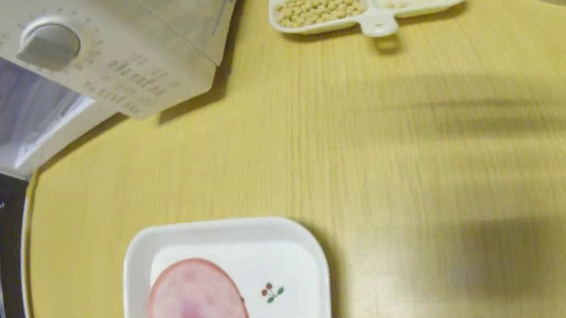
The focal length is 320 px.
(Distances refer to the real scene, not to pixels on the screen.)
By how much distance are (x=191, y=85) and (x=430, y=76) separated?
0.16m

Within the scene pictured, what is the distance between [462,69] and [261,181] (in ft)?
0.48

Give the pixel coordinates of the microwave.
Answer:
(103, 13)

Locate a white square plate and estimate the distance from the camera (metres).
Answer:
(285, 254), 0.154 metres

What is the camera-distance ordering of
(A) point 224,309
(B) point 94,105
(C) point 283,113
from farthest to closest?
(B) point 94,105, (C) point 283,113, (A) point 224,309

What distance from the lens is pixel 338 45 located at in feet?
0.68

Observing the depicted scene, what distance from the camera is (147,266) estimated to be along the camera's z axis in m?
0.19

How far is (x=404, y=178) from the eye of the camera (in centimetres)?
14.7

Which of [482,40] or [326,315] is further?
[482,40]

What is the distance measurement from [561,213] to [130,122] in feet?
1.16

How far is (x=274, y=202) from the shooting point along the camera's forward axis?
0.17 meters

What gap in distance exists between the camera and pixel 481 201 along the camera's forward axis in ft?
0.41

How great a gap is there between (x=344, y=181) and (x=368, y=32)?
109 millimetres

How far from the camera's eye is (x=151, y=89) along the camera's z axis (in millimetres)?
208

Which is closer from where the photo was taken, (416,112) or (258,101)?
(416,112)

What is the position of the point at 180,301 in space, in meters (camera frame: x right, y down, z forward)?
(-0.069, 0.098, 0.167)

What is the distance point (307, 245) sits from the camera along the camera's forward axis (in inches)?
5.70

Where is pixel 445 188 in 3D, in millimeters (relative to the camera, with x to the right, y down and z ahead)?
(79, 14, 135)

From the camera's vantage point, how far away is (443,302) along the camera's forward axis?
111 mm
